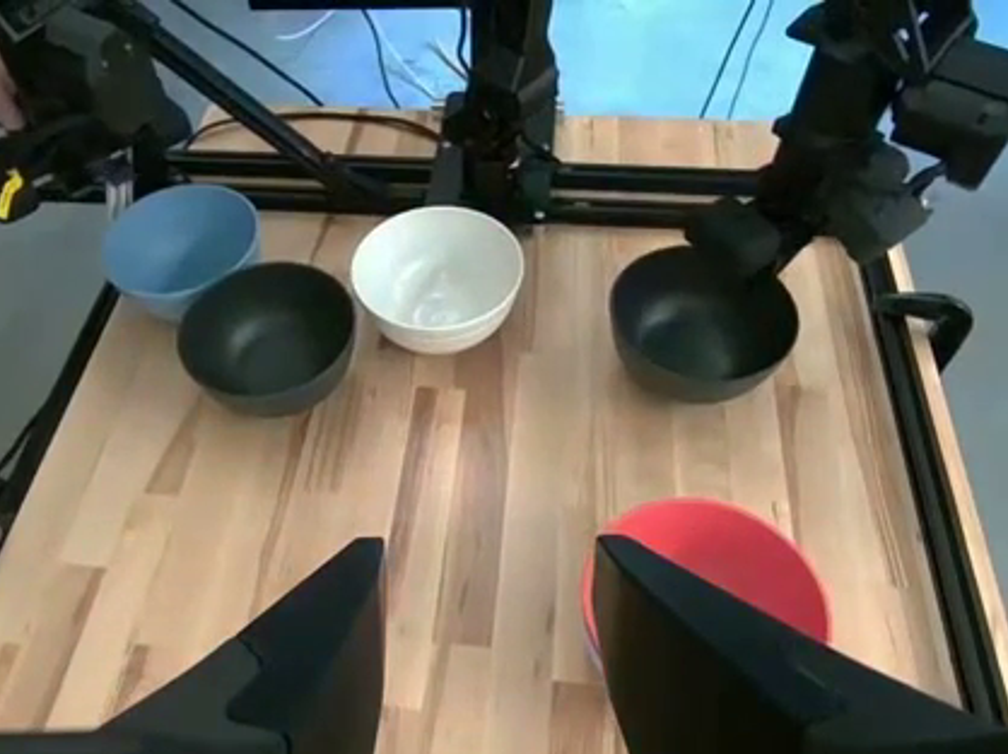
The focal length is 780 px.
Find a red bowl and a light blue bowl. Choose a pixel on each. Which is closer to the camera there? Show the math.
Red bowl: at (729, 545), depth ≈ 55.0 cm
Light blue bowl: at (179, 242), depth ≈ 77.8 cm
Comparison: 55.0 < 77.8
Closer: red bowl
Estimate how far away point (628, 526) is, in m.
0.553
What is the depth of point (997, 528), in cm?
156.0
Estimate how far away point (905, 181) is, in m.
0.537
